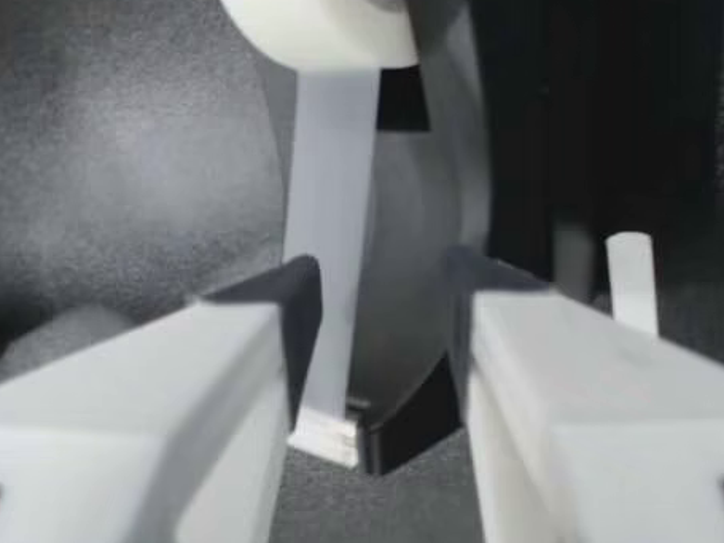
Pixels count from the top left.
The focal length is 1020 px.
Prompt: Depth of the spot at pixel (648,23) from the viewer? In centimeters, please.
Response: 18.5 centimeters

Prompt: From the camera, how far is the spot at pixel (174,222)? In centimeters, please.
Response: 29.8 centimeters

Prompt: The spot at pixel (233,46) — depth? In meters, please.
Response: 0.259 meters

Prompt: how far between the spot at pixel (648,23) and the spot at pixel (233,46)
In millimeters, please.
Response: 113 millimeters

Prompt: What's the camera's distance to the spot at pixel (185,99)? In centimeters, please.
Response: 27.8 centimeters

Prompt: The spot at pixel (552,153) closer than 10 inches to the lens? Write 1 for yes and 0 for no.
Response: 1

